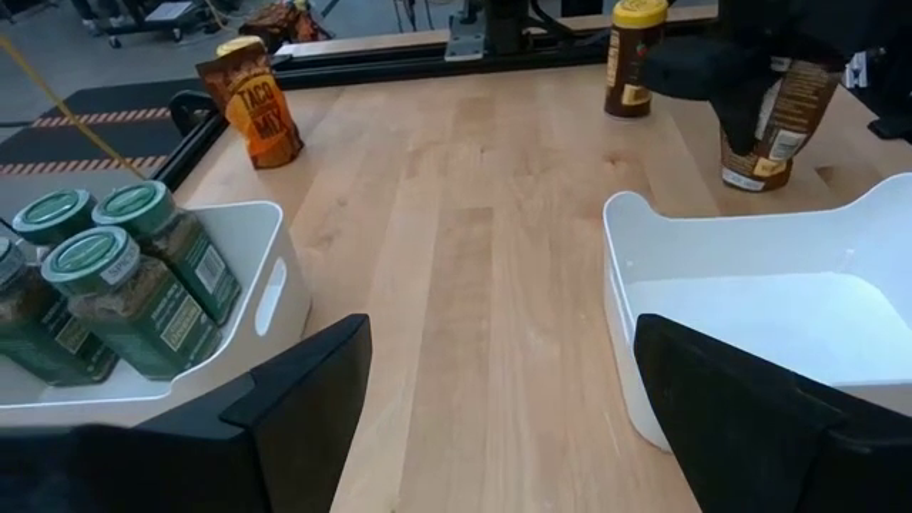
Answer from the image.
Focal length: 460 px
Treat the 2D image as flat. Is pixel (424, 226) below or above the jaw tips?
above
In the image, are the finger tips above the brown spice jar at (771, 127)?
no
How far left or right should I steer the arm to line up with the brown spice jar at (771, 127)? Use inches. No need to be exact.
right: 9
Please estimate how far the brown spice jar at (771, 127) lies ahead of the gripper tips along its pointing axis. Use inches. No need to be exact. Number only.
11
